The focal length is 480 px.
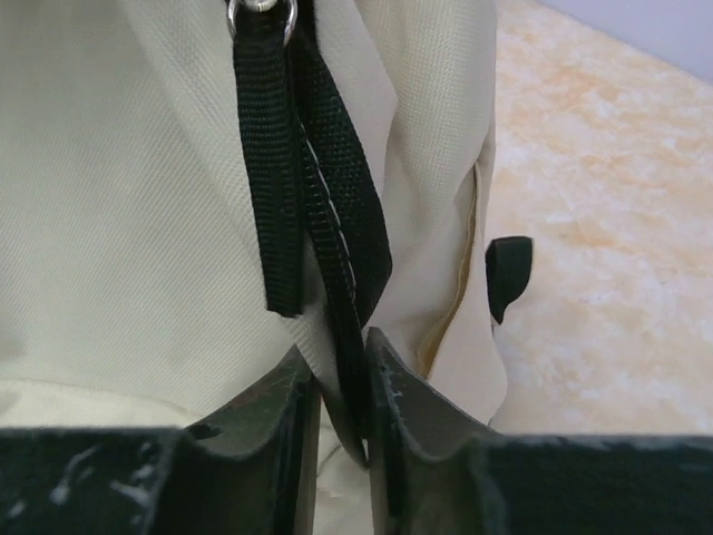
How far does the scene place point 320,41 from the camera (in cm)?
9.5

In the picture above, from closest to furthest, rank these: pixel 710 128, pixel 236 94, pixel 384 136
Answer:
1. pixel 236 94
2. pixel 384 136
3. pixel 710 128

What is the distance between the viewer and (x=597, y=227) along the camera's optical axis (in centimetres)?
42.8

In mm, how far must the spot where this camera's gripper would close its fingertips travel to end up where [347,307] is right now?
42

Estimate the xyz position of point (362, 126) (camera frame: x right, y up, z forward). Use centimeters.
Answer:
(0.1, 3.1, 10.7)

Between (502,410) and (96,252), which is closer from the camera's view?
(96,252)

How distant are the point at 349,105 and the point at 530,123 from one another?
0.455m

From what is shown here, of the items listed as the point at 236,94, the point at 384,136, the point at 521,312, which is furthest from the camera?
the point at 521,312

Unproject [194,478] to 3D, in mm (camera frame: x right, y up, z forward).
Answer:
(-12, -16, 37)

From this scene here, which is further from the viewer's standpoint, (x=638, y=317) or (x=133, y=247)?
(x=638, y=317)

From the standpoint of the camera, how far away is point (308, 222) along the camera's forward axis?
99 mm

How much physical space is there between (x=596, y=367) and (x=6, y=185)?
37.7 centimetres

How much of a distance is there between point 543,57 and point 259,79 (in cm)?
56.3

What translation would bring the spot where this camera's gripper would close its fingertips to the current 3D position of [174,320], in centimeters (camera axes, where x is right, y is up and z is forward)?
(-5.4, 0.5, 0.3)

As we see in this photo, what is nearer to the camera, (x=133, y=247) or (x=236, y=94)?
(x=236, y=94)

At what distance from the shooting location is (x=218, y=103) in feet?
0.309

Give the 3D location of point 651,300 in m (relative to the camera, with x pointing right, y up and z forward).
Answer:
(0.239, -0.027, 0.387)

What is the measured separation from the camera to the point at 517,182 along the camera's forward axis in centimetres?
46.4

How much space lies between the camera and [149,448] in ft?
0.107

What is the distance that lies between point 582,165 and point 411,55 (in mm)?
400

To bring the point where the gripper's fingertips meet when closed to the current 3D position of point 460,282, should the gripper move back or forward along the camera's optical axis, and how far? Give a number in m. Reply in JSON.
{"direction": "forward", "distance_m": 0.033}

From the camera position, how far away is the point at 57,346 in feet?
0.548

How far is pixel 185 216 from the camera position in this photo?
133 millimetres

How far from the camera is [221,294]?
142 mm

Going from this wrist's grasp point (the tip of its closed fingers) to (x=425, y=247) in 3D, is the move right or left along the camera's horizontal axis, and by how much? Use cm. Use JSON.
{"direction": "right", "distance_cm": 2.6}

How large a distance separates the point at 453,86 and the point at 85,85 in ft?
0.318

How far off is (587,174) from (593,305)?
0.142 meters
